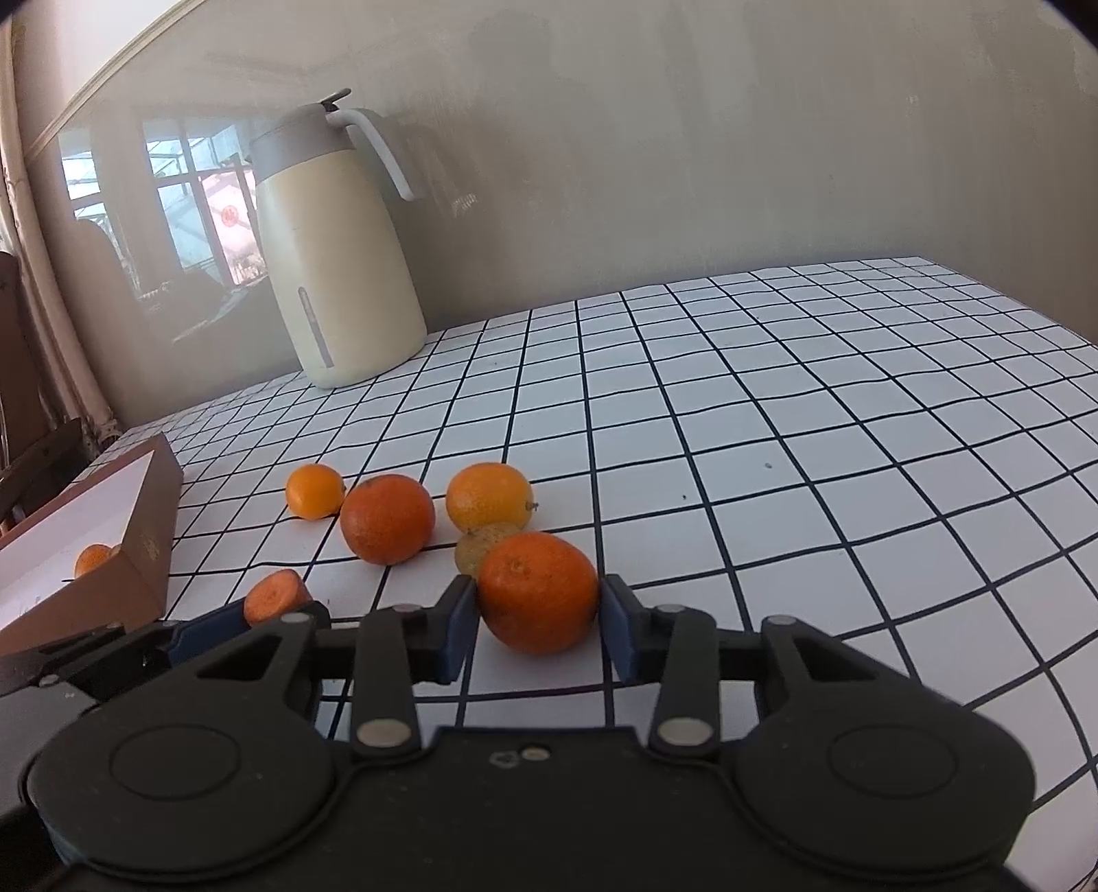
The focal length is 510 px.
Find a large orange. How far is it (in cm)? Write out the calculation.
Position in the image: (486, 493)
Opposite edges: (446, 500), (532, 493)
Size in pixels = √((532 - 446)² + (500 - 493)²) = 86 px
Actual size ≈ 3.6 cm
Distance = focal length · actual size / size in pixels = 510 · 3.6 / 86 = 21.3 cm
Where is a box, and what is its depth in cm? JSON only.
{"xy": [123, 595], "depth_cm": 20.4}
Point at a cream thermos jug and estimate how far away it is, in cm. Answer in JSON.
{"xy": [333, 255], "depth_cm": 39.6}
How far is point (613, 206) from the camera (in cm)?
48.0
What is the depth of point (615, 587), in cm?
12.5
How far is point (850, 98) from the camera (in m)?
0.38
